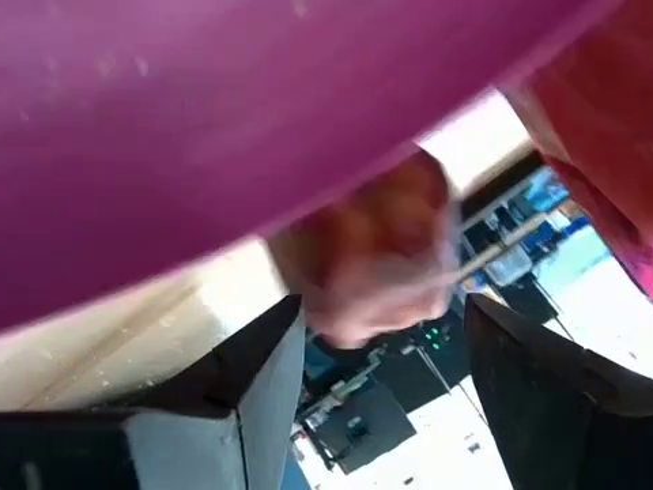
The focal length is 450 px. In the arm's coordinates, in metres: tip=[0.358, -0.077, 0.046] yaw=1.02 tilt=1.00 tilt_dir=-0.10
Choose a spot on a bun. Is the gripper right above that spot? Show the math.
Bun: at (369, 259)
Spot straight below the gripper: (368, 279)
Offset right in the picture ≈ 0.002 m
Offset up in the picture ≈ 0.004 m
Picture right, in the arm's axes = (cos(yaw), sin(yaw)) = (cos(1.02), sin(1.02)) = (0.523, 0.852)
Picture up, in the arm's axes = (-sin(yaw), cos(yaw)) = (-0.852, 0.523)
Move = offset right · picture right + offset up · picture up = 0.002 · (0.523, 0.852) + 0.004 · (-0.852, 0.523) = (-0.002, 0.004) m
New position = tip + move = (0.358, -0.077) + (-0.002, 0.004) = (0.356, -0.073) m
Distance to move = √((-0.002)² + 0.004²) = 0.004 m
Lined up (within 0.02 m)? 0.004 < 0.02, so yes
